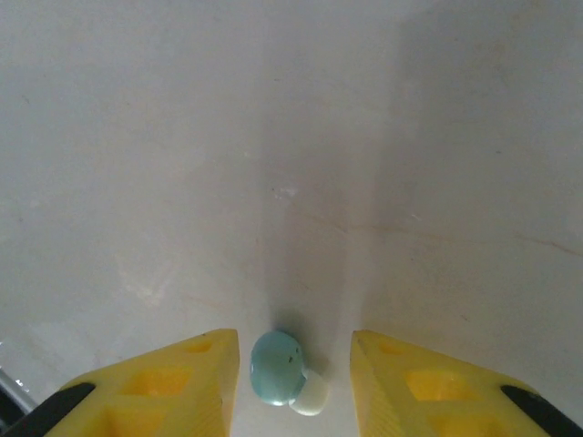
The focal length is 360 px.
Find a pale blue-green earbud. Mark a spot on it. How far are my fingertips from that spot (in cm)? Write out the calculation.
Where the fingertips would meet: at (294, 346), depth ~ 9.4 cm
Pale blue-green earbud: at (282, 381), depth ~ 9.6 cm
Ahead = object depth - fingertip depth = 9.6 - 9.4 = 0.2 cm
Right of the fingertips ~ -0.3 cm
Down from the fingertips ~ 1.1 cm
Straight-line distance = sqrt(ahead**2 + right**2 + down**2) = sqrt(0.2**2 + (-0.3)**2 + 1.1**2) = 1.2 cm
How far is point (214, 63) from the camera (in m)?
0.08
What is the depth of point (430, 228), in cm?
7.6
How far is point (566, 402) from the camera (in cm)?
7.9
